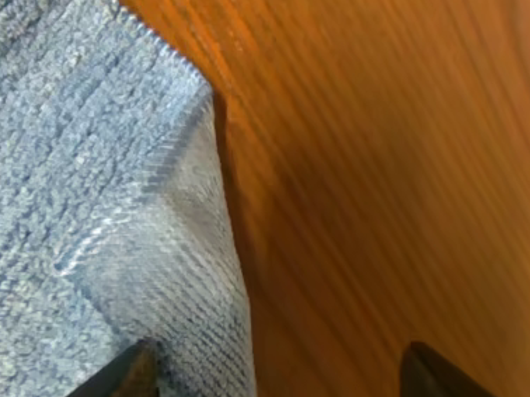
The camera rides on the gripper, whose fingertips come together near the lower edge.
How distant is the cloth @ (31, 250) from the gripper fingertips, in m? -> 0.062 m.
